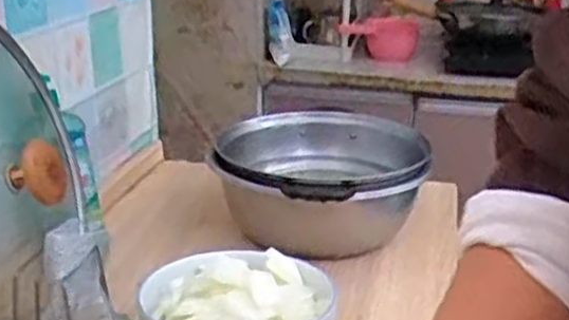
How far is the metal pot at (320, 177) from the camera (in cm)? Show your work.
Opposite edges: (211, 164), (430, 164)
Actual span ≈ 28.0 cm
Apparent span = 430 - 211 = 219 px
Focal length ≈ 780 px
Distance = focal length · actual span / apparent span = 780 · 28.0 / 219 = 99.7 cm
